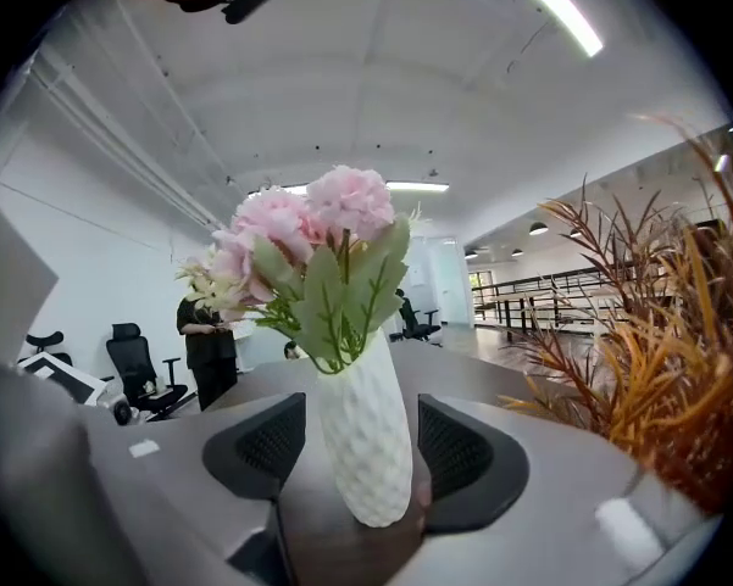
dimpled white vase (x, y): (362, 406)
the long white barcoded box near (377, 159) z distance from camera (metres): no long white barcoded box visible
